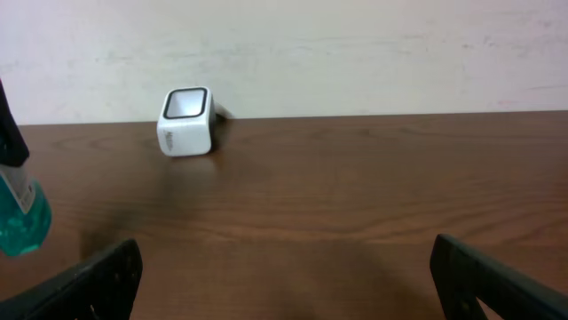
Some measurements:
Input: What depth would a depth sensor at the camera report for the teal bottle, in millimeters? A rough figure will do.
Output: 240
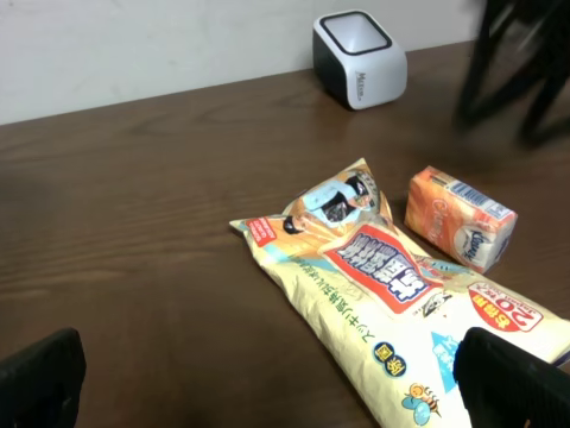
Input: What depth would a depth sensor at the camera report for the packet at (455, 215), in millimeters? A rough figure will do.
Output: 274
